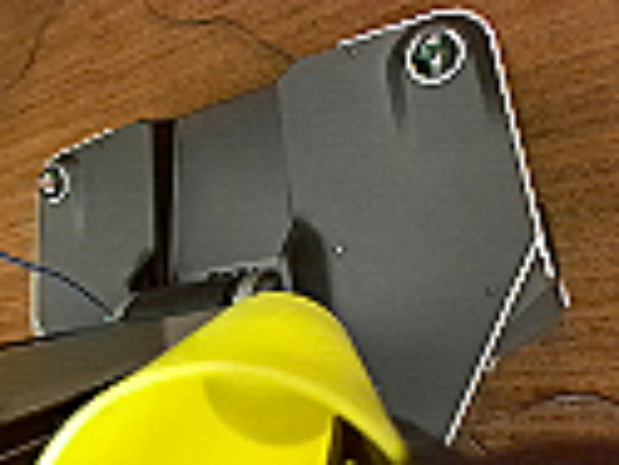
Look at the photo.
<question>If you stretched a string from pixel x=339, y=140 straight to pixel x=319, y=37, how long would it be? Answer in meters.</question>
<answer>Just about 0.226 m.</answer>
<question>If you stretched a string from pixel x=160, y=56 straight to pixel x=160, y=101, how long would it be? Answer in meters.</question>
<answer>Just about 0.114 m.</answer>
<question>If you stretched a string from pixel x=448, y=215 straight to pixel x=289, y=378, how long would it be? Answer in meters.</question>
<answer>Just about 0.353 m.</answer>
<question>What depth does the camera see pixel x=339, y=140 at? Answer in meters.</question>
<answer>Around 0.475 m.</answer>
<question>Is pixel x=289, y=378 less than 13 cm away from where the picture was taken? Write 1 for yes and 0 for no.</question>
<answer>1</answer>
